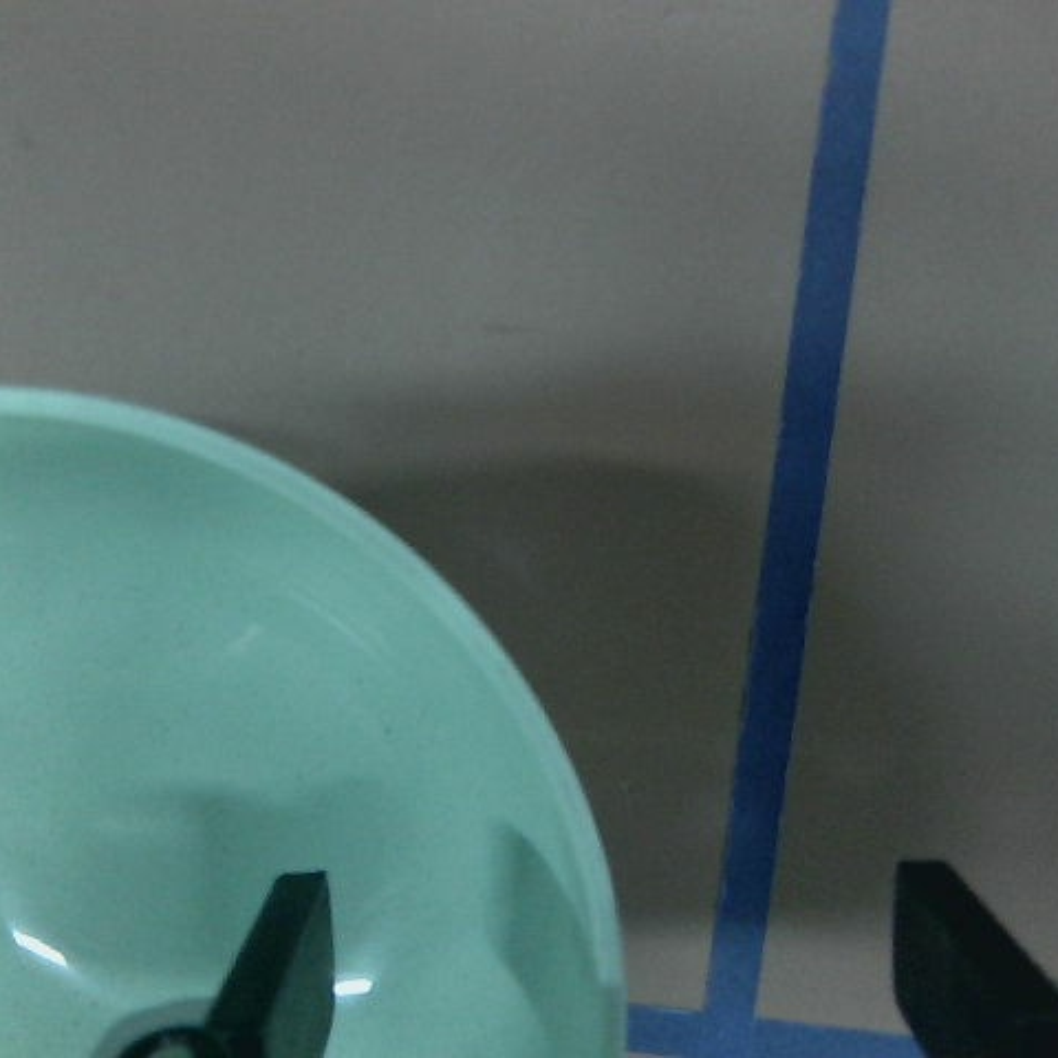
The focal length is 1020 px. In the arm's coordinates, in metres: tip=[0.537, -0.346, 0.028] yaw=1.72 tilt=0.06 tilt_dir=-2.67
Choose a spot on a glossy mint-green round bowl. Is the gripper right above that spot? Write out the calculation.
Glossy mint-green round bowl: pixel (137, 677)
Going straight down, the gripper lands at: (607, 899)
Offset right in the image ≈ -0.082 m
Offset up in the image ≈ 0.032 m
Image right, in the arm's axes = (cos(yaw), sin(yaw)) = (cos(1.72), sin(1.72)) = (-0.149, 0.989)
Image up, in the arm's axes = (-sin(yaw), cos(yaw)) = (-0.989, -0.149)
Move = offset right × image right + offset up × image up = -0.082 × (-0.149, 0.989) + 0.032 × (-0.989, -0.149) = (-0.019, -0.086) m
New position = tip + move = (0.537, -0.346) + (-0.019, -0.086) = (0.518, -0.432) m
Length of the move = √((-0.019)² + (-0.086)²) = 0.088 m
Lined up (within 0.02 m)? 0.088 ≥ 0.02, so no
